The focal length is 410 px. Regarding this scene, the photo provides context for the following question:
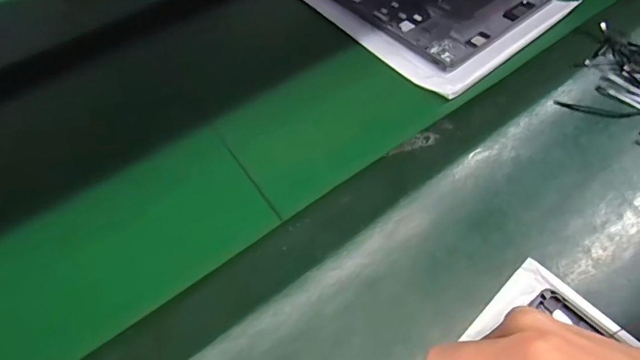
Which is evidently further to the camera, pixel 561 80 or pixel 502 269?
pixel 561 80

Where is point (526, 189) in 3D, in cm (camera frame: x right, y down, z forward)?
(15.3, 0.7, 29.7)

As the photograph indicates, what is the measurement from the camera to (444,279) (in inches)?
10.52

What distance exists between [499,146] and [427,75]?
10.0cm

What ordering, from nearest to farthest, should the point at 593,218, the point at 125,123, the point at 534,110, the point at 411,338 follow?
the point at 411,338 < the point at 593,218 < the point at 534,110 < the point at 125,123

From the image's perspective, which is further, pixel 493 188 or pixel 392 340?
pixel 493 188

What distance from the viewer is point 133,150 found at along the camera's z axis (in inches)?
20.55

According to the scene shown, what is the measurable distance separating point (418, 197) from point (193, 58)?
0.39m

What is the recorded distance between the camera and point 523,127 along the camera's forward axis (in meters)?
0.32

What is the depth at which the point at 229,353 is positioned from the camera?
10.14 inches

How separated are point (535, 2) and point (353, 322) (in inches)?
14.65

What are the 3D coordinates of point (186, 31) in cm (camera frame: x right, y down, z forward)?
(-17.1, -19.3, 53.7)

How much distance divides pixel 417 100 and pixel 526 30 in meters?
0.14

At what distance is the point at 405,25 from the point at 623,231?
27.3 cm

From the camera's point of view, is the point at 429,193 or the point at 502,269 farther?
the point at 429,193

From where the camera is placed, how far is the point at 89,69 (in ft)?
1.68

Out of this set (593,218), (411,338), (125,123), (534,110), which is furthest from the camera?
(125,123)

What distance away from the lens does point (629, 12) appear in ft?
1.20

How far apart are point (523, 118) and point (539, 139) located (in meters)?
0.02

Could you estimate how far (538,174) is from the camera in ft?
0.99

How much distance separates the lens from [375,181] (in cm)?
30.5

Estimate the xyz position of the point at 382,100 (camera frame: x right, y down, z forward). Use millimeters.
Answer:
(57, -72, 366)

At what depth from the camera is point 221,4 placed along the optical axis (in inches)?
21.01
